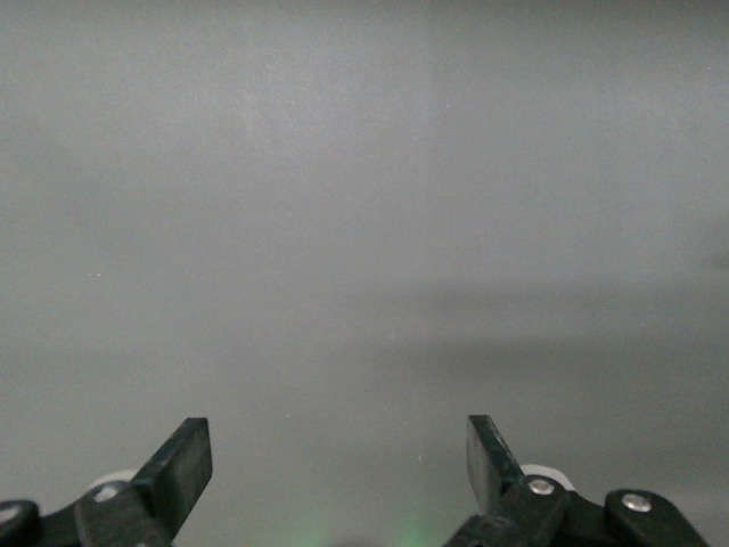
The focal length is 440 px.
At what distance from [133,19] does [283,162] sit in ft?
0.76

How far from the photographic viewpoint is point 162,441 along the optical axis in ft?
2.03

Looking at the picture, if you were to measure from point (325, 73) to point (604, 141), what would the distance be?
33.8 cm

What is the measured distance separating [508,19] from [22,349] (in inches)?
29.36

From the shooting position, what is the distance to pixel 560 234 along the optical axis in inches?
21.36

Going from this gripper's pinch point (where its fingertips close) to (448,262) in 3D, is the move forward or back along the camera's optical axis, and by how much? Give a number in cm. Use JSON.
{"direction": "forward", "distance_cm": 39.0}

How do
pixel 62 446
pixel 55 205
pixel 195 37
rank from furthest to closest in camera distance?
pixel 62 446 > pixel 55 205 > pixel 195 37

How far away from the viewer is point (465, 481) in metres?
0.62

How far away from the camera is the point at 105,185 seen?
0.55 m

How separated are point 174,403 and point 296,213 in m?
0.32

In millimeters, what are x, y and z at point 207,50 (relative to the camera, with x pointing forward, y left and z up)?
(509, 186, 265)

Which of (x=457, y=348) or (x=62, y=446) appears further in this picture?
(x=62, y=446)

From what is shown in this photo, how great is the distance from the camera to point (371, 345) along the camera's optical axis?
0.58m

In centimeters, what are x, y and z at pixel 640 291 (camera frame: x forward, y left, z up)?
(55.5, -34.5, -1.6)

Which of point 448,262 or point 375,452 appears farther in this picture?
point 375,452

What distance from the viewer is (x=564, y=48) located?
49.8cm

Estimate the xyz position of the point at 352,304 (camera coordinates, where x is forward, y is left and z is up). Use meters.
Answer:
(0.569, 0.020, -0.034)

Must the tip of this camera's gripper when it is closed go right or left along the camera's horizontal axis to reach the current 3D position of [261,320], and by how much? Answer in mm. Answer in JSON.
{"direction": "left", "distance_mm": 129}

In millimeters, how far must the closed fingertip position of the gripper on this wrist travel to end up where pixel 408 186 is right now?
414

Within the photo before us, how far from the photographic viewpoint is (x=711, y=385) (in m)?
0.58

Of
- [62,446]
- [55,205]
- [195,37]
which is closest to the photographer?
[195,37]

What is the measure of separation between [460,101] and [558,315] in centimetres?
29.2

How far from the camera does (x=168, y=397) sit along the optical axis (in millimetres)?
605

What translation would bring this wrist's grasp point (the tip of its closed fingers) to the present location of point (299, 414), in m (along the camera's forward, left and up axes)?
(0.440, 0.084, -0.124)

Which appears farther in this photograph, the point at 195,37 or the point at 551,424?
the point at 551,424

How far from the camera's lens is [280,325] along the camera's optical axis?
578mm

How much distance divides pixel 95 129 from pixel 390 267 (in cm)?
39.7
